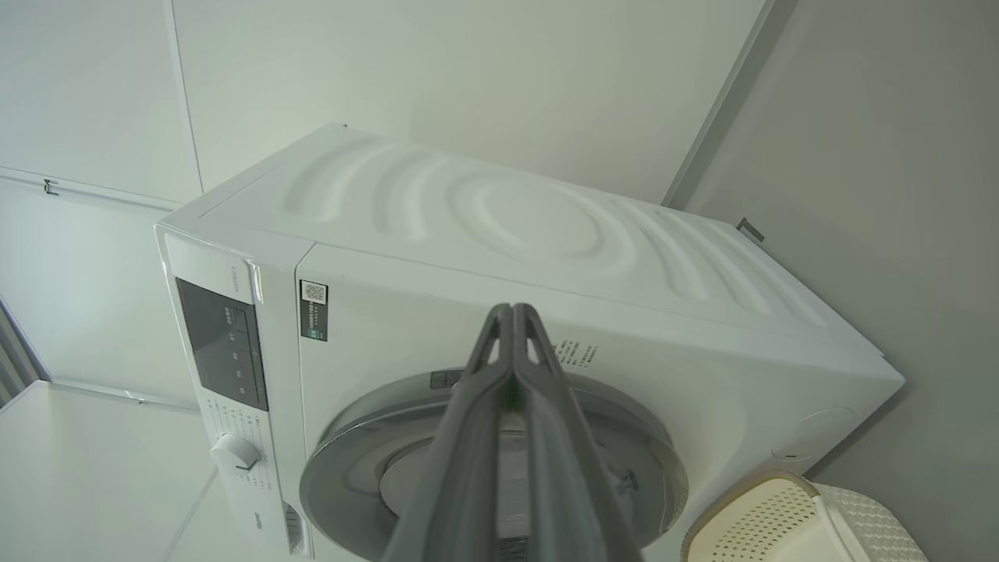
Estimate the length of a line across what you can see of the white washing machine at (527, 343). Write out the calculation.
Physical span ≈ 82.8 cm
Edge pixels: (183, 343), (869, 343)
Apparent span = 869 - 183 = 686 px
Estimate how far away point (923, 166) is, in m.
0.493
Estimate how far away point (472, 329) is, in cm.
37.3
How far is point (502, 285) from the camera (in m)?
0.389
